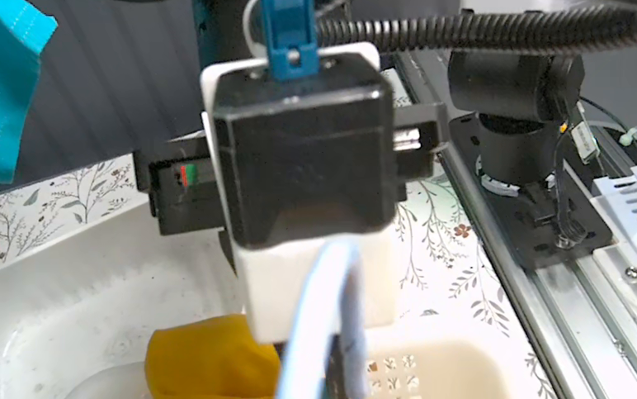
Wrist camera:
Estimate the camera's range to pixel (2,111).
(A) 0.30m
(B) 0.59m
A
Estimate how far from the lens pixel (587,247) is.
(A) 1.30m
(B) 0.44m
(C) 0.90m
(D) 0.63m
B
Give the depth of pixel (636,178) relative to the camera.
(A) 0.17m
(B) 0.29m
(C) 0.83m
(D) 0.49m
D
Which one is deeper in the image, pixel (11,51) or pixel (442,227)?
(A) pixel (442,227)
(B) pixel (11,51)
A
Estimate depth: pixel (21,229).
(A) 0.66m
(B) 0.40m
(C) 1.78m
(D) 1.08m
A
